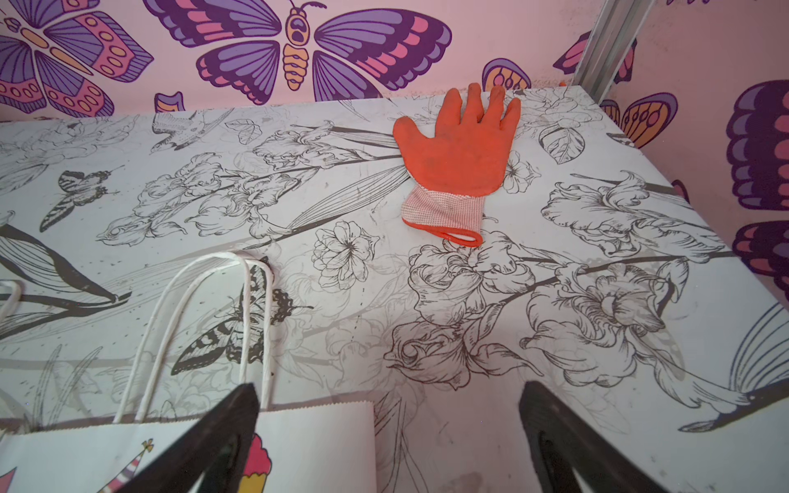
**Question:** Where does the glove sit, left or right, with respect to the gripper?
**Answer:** Right

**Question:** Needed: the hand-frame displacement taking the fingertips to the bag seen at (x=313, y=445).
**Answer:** Left: 4.0cm, down: 6.8cm, forward: 2.4cm

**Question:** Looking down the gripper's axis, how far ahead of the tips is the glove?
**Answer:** 21.0cm

